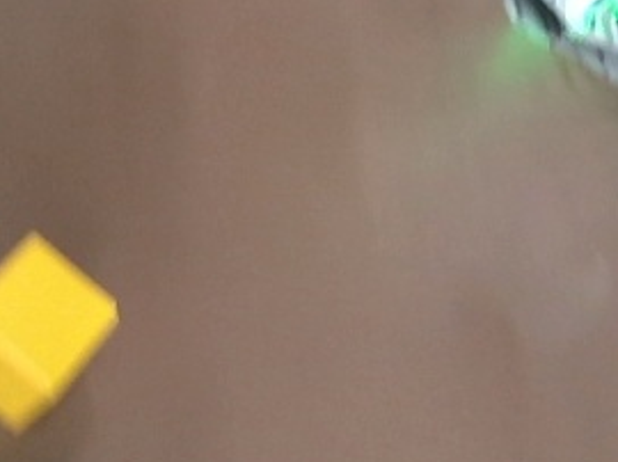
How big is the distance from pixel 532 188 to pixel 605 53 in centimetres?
26.9

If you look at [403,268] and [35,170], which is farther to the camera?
[403,268]

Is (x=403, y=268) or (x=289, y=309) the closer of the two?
(x=289, y=309)

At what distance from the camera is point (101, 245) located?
45.5 cm

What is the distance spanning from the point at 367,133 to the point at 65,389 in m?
0.289

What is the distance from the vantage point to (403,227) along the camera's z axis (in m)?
0.594

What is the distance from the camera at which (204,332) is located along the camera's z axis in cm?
46.7

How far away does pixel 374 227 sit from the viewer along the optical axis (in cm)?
57.6

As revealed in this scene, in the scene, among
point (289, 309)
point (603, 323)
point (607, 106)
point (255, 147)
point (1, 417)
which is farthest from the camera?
point (607, 106)

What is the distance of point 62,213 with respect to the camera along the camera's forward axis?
0.449 m

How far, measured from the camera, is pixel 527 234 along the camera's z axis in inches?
26.35

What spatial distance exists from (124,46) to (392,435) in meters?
0.274

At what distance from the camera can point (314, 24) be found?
636 mm

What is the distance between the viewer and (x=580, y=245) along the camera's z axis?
704 mm

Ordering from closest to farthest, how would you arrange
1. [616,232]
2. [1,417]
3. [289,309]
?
[1,417], [289,309], [616,232]

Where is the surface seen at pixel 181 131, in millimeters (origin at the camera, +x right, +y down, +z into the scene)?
(-74, -59, 519)

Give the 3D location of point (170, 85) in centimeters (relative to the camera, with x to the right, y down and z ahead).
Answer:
(-8.3, -8.8, 53.0)

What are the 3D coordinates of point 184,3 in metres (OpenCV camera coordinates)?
(-0.080, -0.148, 0.568)

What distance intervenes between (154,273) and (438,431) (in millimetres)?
195

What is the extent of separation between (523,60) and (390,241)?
0.294m

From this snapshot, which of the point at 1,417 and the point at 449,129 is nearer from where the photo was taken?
the point at 1,417

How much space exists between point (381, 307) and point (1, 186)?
9.24 inches

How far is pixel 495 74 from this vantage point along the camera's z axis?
747mm
